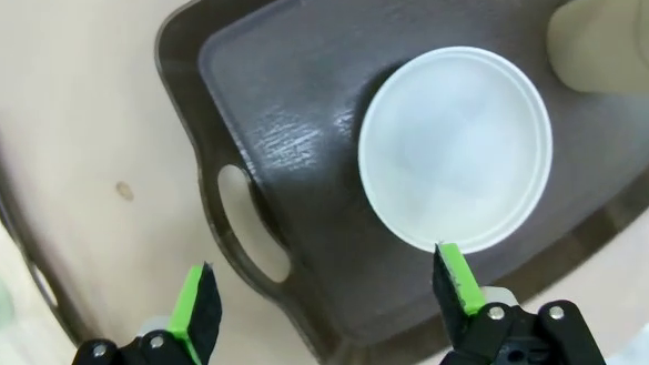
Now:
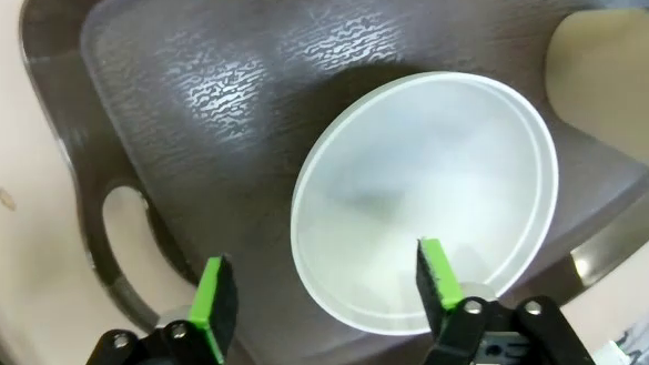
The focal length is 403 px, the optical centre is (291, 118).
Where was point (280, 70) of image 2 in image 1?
[341, 77]
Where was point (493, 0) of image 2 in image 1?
[487, 12]
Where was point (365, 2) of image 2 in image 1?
[395, 23]
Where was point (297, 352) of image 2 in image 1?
[371, 315]
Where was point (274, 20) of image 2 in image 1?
[334, 41]
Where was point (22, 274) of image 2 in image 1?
[138, 253]
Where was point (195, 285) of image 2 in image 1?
[286, 250]
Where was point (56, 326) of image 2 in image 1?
[162, 302]
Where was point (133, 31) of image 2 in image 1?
[238, 53]
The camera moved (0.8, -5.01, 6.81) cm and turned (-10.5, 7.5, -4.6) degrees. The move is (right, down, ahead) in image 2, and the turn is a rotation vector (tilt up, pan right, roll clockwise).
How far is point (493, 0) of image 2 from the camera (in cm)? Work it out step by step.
Match in image 1: (487, 12)
Lens distortion: too large to triangulate
Depth by eye ~ 18.2 cm
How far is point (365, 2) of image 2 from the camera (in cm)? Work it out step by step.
Match in image 1: (395, 23)
Lens distortion: small
Without the rotation = (395, 23) rotated by (10.5, -7.5, 4.6) degrees = (355, -49)
Parallax in y = -49 - 2 = -51 px
Pixels from centre = -49 - 118 = -167 px
Depth = (focal length * move down - pixels from centre * move ahead) / parallax = (403 * (-5.01) - (-167) * 6.81) / (-51) = (-2019.03 - (-1137.27)) / (-51) = -881.76 / (-51) = 17.3 cm
